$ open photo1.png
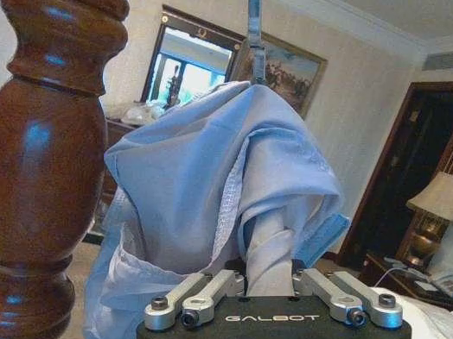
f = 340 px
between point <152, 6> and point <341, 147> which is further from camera Point <341, 147>
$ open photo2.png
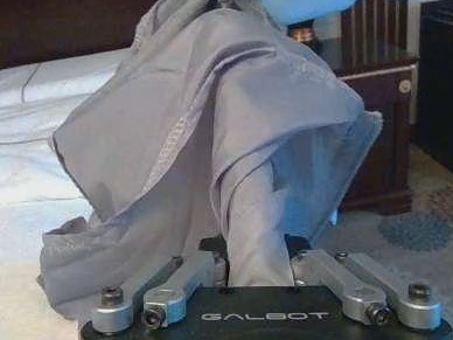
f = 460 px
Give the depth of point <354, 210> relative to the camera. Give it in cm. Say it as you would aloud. One hundred seventy-six centimetres
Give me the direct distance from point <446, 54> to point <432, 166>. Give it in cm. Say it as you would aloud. Forty-nine centimetres
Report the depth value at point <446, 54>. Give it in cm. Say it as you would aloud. One hundred eighty-three centimetres
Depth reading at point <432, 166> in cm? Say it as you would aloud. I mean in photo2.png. Two hundred two centimetres
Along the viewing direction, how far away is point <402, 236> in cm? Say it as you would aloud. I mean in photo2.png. One hundred sixty-two centimetres
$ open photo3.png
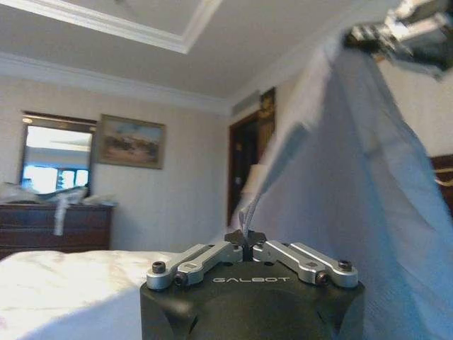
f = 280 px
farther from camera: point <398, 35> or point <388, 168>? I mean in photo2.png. Point <398, 35>
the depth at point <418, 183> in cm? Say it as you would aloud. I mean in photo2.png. One hundred ninety-one centimetres
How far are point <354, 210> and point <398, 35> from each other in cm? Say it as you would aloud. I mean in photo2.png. Eighty-three centimetres
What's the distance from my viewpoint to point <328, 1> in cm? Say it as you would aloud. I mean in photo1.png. Three hundred nineteen centimetres
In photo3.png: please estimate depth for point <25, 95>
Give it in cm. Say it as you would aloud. Three hundred eleven centimetres
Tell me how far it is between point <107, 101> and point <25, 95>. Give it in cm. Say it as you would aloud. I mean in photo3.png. Eighty-five centimetres
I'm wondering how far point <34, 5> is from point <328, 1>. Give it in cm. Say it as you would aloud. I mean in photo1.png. Three hundred forty-nine centimetres
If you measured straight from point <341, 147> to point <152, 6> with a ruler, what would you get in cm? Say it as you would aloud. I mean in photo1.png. Two hundred twenty-five centimetres
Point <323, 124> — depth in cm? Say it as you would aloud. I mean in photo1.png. Three hundred forty-seven centimetres
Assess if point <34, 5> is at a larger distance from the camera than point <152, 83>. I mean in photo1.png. No
